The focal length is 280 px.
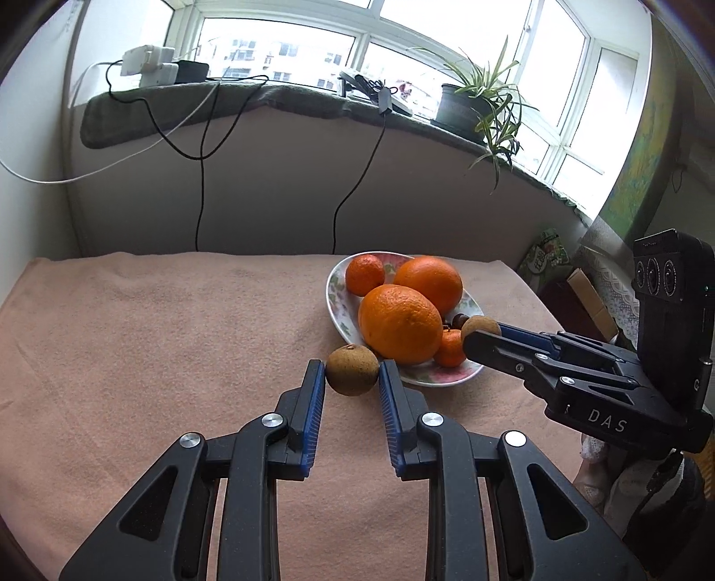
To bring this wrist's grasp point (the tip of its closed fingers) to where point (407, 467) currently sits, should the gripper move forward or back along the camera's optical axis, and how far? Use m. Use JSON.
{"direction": "back", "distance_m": 0.065}

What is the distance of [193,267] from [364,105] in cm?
34.1

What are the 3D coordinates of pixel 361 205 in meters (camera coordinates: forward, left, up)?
(0.468, -0.016, 0.163)

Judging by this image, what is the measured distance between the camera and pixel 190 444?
0.062 m

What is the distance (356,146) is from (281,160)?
121 millimetres

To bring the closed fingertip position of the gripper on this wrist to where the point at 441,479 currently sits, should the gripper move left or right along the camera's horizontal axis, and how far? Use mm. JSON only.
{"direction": "right", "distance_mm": 22}

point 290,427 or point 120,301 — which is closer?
point 290,427

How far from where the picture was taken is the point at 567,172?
1.421 metres

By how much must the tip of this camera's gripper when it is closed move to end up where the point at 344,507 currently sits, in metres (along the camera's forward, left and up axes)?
(0.009, 0.005, -0.101)

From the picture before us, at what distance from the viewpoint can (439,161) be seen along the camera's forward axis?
0.460 metres

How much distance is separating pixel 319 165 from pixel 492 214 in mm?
454

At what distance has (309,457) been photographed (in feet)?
0.239

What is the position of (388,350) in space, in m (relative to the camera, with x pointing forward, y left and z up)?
(0.201, -0.027, -0.040)

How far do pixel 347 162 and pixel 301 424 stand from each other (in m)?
0.417

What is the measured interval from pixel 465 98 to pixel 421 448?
2.053ft

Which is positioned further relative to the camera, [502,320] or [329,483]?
[502,320]

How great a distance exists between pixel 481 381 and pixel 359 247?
1.161 feet

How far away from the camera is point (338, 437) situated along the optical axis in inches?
7.14

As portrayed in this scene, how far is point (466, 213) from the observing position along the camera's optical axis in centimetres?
57.3

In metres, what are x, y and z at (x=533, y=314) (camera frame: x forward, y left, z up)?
(0.388, -0.304, -0.030)

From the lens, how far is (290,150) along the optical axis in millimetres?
361

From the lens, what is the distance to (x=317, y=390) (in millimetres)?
100

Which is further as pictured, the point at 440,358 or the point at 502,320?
the point at 502,320

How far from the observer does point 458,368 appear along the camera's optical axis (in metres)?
0.231

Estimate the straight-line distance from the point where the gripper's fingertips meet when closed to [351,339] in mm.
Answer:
84

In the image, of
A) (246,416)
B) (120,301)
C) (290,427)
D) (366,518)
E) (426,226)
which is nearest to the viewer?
(290,427)

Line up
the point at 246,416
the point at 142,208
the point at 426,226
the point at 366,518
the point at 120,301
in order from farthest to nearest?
the point at 426,226 → the point at 142,208 → the point at 120,301 → the point at 246,416 → the point at 366,518
